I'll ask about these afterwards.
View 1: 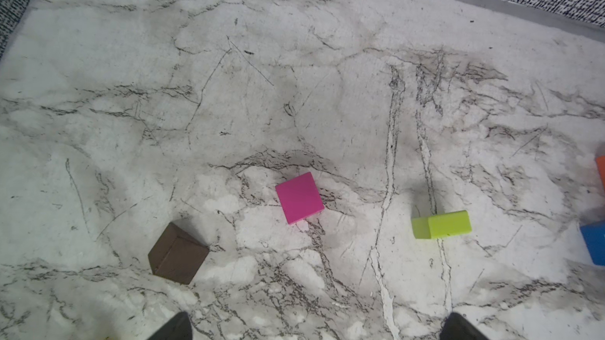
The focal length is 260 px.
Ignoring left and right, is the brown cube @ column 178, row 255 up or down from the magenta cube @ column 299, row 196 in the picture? down
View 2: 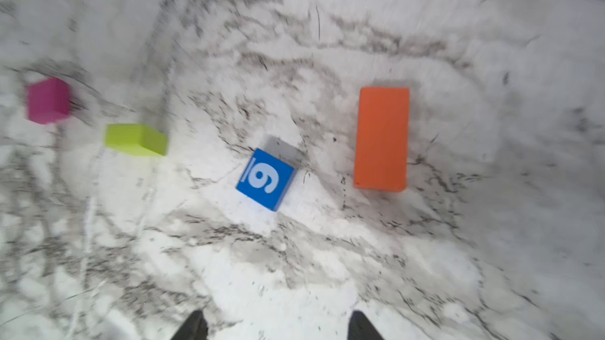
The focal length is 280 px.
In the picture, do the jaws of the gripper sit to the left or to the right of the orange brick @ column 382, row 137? left
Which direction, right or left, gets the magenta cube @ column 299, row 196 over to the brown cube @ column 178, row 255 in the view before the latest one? left
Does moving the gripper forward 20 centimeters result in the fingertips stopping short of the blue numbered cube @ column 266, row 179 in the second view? no
